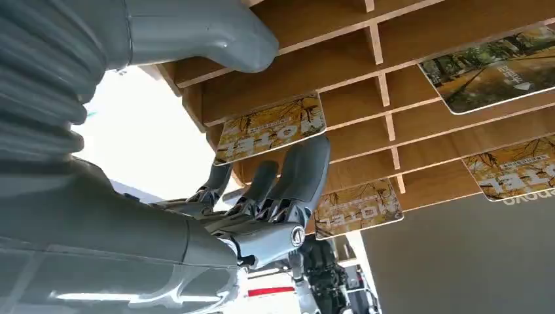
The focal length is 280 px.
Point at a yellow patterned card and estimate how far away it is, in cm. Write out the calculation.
Location: (270, 129)
Edge pixels: (218, 145), (322, 112)
Size in the image = √((322 - 218)² + (145 - 112)²) = 109 px
Actual size ≈ 5.7 cm
Distance = focal length · actual size / size in the image = 280 · 5.7 / 109 = 14.6 cm
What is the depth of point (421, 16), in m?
0.15
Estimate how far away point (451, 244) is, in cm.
28.8
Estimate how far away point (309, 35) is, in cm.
13.6
